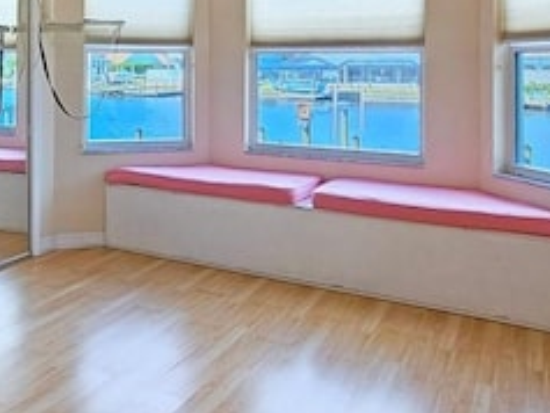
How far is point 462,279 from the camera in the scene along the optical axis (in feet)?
13.7

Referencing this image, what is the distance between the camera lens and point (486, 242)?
4087mm

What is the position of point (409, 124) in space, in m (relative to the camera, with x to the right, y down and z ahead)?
(0.92, -0.60, 4.91)

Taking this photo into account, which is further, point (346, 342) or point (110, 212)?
point (110, 212)

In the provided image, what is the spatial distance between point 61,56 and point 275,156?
1830mm

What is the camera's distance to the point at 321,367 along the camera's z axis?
336 centimetres

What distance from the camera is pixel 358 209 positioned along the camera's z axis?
174 inches

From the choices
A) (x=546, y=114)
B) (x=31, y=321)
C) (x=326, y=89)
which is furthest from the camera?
(x=326, y=89)

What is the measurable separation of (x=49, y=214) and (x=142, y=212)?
0.72 metres

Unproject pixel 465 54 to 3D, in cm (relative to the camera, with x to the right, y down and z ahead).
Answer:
(123, -102, 461)

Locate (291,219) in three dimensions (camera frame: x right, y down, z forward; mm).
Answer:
(83, 73, 4600)

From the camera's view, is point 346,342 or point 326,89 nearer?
point 346,342

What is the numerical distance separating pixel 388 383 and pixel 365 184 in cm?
189

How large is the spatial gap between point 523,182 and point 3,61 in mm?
3504

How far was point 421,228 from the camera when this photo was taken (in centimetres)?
425

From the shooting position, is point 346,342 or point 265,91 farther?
point 265,91

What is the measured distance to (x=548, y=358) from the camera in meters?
3.66

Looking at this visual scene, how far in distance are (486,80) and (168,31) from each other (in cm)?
234

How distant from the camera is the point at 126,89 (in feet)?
17.0

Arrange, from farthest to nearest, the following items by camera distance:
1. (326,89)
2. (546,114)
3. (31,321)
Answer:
(326,89) > (546,114) > (31,321)

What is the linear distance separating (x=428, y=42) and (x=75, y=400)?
3.28m

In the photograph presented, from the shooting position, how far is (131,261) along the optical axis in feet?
16.1

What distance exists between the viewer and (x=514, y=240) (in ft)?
13.2
